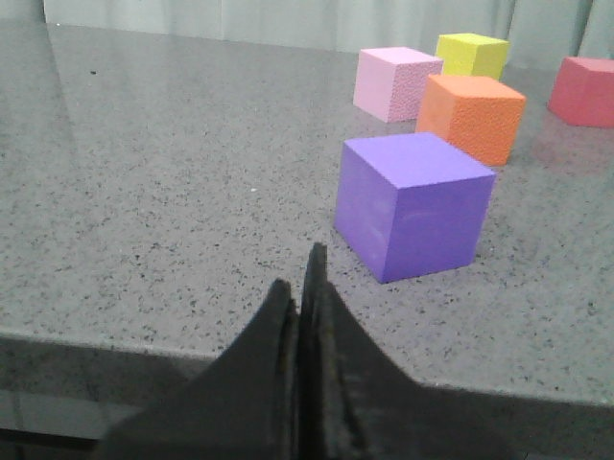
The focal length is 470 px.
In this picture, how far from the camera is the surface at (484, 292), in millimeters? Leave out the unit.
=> 251
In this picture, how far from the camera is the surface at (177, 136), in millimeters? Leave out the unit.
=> 405
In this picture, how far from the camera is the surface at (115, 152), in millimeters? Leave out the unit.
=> 368
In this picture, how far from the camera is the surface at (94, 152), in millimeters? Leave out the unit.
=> 364
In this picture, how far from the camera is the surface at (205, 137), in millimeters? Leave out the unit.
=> 407
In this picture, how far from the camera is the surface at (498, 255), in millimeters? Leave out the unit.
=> 283
